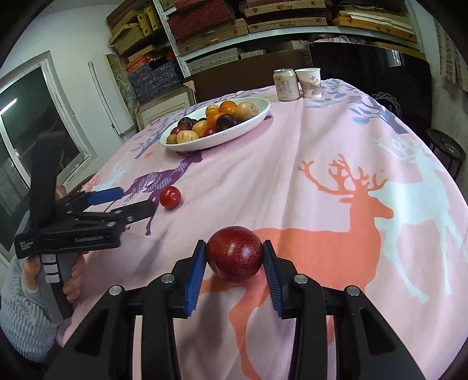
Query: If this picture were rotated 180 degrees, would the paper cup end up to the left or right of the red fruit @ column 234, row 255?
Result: Left
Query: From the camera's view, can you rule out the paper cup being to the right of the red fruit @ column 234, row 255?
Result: No
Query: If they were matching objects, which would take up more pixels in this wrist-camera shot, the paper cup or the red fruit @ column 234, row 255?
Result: The red fruit
